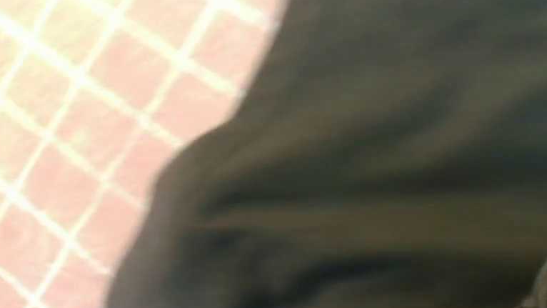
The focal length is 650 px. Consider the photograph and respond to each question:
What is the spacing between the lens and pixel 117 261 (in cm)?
34.1

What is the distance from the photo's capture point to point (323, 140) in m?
0.306

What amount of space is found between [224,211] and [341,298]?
0.238 ft

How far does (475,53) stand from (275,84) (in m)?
0.097

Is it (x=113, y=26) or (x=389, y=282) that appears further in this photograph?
(x=113, y=26)

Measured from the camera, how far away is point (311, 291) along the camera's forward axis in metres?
0.292

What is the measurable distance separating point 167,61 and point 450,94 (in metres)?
0.153

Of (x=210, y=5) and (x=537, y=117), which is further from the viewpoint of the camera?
(x=210, y=5)

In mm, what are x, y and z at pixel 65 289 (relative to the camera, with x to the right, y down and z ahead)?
(-110, 72, 350)

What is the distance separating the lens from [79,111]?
370 mm

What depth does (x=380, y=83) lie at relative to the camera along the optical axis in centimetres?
30.1

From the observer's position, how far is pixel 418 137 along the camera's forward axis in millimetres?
285

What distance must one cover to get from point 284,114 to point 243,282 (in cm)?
8.4

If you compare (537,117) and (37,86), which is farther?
(37,86)

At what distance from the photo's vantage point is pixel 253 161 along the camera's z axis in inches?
12.49

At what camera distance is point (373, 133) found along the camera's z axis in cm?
29.5

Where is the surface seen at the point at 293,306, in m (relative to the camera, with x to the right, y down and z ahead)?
(0.009, 0.070, 0.293)

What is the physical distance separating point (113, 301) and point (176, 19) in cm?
15.2

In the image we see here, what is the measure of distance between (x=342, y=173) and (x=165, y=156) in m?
0.099

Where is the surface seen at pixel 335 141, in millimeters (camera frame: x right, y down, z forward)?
(29, -6, 303)

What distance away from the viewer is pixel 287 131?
1.033 ft
